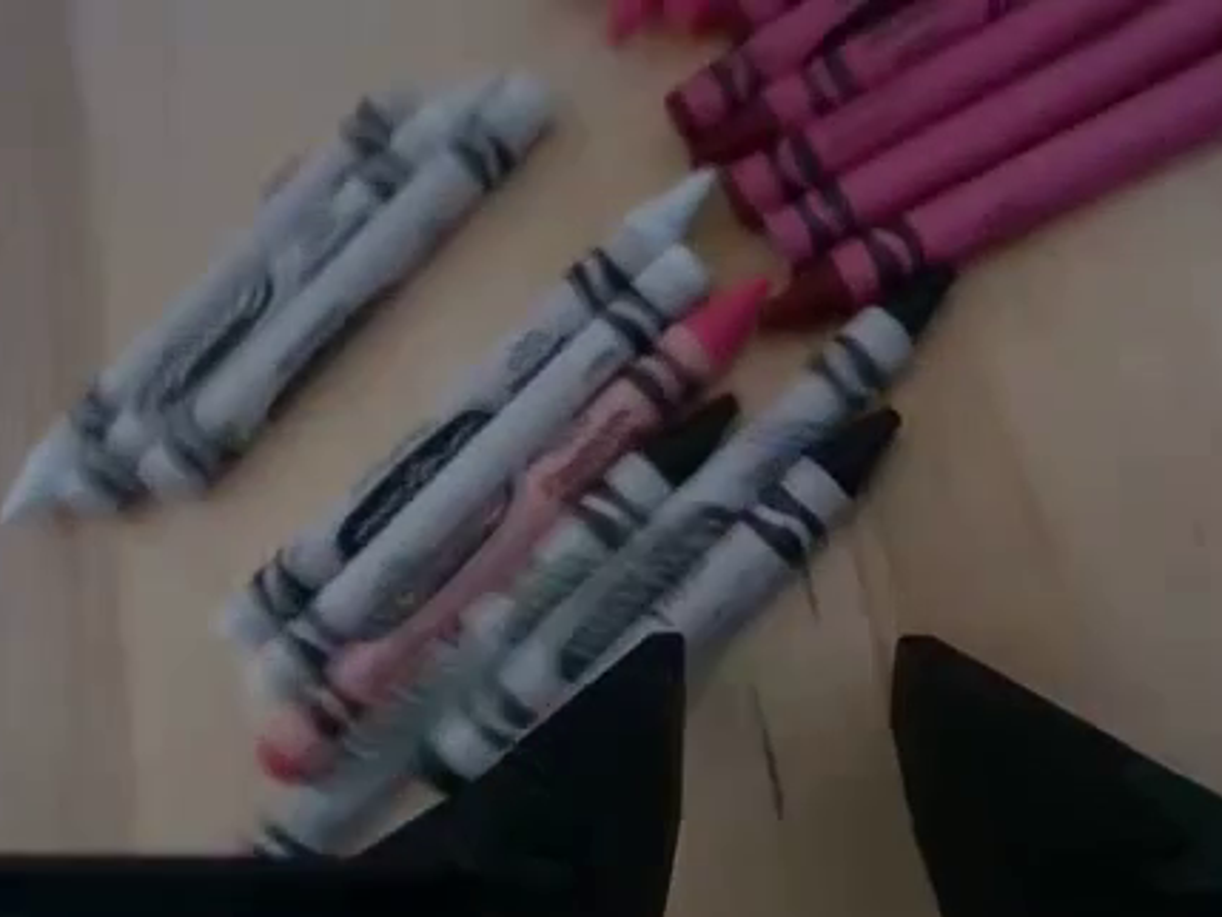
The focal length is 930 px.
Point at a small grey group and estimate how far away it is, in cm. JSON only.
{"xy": [277, 291], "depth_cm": 13.7}
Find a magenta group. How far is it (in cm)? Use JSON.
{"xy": [1009, 115], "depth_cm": 11.6}
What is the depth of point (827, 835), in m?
0.107
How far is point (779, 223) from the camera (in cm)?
12.0
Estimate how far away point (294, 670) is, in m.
0.123
